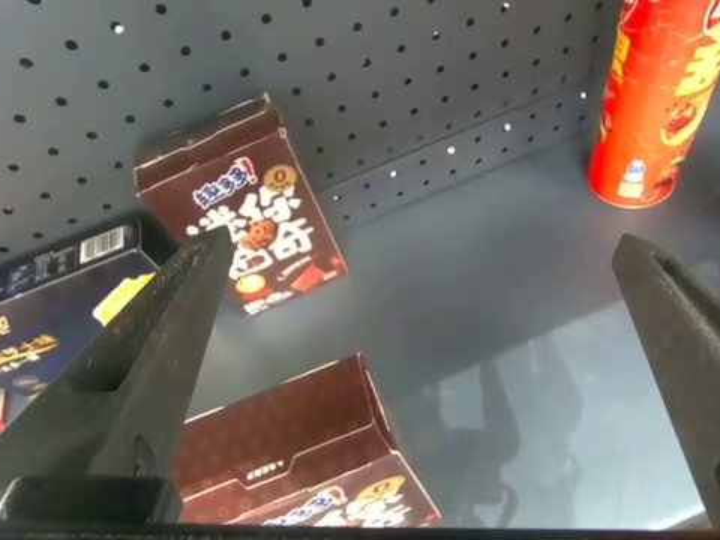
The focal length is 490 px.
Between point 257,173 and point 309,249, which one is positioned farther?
point 309,249

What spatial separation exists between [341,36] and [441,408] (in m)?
0.248

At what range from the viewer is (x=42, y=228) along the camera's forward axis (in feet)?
1.112

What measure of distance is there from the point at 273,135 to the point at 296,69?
5.6 cm

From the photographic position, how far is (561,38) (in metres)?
0.357

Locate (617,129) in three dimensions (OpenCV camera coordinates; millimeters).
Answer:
(179, -97, 332)

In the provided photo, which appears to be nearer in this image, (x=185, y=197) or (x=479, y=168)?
(x=185, y=197)

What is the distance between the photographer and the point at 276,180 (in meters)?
0.315

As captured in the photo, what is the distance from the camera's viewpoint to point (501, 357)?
337 millimetres

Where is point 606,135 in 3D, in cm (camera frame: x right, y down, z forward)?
(17.8, -9.7, 34.5)

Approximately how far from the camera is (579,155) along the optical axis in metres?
0.420

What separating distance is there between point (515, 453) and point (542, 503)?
0.031 meters

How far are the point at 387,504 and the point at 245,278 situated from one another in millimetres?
211

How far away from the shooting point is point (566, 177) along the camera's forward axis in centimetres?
41.0

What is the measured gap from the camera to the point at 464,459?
30.5cm

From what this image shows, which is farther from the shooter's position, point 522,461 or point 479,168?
point 479,168

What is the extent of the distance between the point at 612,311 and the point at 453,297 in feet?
0.368

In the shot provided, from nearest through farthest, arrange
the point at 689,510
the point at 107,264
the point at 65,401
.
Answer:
the point at 65,401, the point at 689,510, the point at 107,264

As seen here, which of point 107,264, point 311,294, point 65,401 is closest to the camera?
point 65,401

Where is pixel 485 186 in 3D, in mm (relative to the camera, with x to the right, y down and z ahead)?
(110, -73, 424)

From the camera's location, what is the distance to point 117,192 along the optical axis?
33.8 centimetres

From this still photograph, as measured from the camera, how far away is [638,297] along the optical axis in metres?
0.110

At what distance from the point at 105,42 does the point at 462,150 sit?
0.261 m
